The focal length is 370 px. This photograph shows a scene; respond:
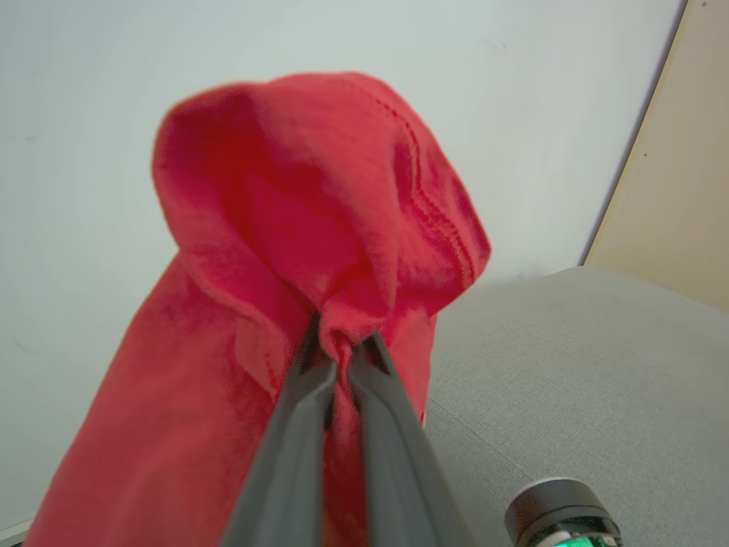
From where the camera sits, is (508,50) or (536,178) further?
(536,178)

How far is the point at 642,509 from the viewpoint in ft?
1.30

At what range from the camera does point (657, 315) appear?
862 millimetres

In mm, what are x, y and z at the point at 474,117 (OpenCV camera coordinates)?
(232, -329, 811)

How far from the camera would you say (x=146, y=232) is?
1.507 feet

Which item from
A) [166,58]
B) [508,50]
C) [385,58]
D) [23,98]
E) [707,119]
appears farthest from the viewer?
[707,119]

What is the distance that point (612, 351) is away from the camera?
0.66 metres

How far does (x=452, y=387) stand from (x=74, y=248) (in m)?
0.53

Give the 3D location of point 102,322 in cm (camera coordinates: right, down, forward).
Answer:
(-34.9, 6.5, 45.9)

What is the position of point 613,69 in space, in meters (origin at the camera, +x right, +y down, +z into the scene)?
(0.729, -0.599, 1.139)

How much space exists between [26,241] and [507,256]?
3.660ft

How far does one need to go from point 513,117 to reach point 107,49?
0.82 metres

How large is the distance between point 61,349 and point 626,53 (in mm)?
1568

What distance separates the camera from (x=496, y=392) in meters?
0.53

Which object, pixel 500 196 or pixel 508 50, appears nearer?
pixel 508 50

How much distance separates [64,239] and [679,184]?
171.3cm

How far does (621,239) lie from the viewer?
1459mm

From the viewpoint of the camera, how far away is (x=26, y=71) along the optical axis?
0.33 meters

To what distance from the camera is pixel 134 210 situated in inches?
17.37

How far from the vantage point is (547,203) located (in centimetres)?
119.1

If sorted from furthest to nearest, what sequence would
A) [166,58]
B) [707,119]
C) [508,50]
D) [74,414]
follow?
[707,119] → [508,50] → [74,414] → [166,58]

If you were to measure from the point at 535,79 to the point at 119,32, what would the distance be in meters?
0.86

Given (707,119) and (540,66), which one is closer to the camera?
(540,66)
